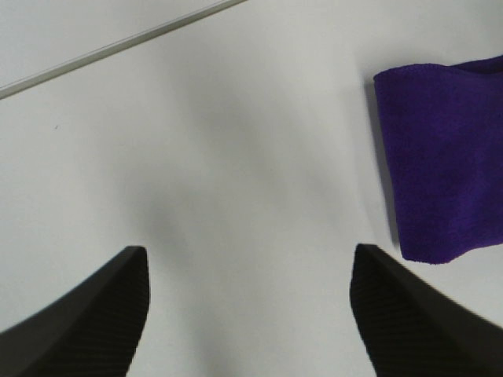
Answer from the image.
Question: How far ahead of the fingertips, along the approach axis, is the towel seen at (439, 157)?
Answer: Still 5.8 inches.

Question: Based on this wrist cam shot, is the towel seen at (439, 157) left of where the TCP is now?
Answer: Nope

